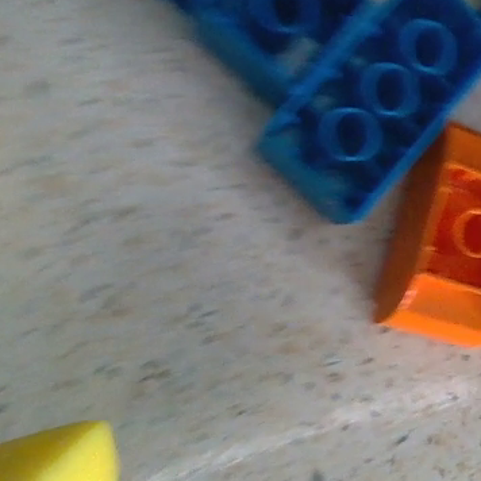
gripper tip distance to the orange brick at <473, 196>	0.085 m
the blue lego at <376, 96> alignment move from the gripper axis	right 0.018 m and up 0.048 m
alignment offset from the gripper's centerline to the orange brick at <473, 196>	right 0.045 m and up 0.023 m
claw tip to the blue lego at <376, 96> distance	0.088 m
